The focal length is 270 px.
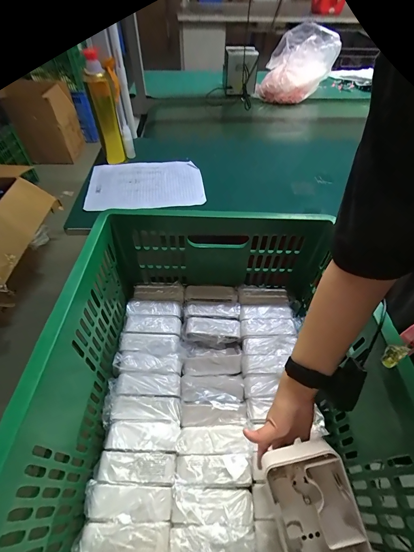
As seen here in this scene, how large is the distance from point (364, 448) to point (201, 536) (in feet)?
0.892

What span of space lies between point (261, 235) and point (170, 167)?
1.149 ft

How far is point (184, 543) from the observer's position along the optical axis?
0.381m

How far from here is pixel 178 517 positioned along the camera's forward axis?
402 millimetres

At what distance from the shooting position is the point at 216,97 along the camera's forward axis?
1094mm

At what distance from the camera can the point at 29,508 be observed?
0.985 ft

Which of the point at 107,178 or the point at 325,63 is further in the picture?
the point at 325,63

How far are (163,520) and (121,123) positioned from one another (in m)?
0.837

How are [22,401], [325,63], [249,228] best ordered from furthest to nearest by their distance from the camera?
1. [325,63]
2. [249,228]
3. [22,401]

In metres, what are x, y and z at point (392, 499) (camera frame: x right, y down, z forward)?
(0.235, 0.284, 0.337)

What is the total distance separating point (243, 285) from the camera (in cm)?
66.2

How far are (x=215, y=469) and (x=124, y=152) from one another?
779mm

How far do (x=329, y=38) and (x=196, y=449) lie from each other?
4.225ft

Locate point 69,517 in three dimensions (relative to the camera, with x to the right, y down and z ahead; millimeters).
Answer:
(-203, 356, 391)

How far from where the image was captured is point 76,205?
0.618 meters

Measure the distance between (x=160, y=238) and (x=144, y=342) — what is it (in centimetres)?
22.7

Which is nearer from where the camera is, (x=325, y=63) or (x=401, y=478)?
(x=401, y=478)

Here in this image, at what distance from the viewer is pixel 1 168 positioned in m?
1.318

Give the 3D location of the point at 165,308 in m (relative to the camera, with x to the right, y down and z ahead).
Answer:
(-0.098, 0.077, 0.623)

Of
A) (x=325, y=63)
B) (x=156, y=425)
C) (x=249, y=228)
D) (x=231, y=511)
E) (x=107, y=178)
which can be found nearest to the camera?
(x=231, y=511)

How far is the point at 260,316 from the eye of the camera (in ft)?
2.019

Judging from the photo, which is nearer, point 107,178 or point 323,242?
point 323,242

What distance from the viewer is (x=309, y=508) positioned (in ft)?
1.138
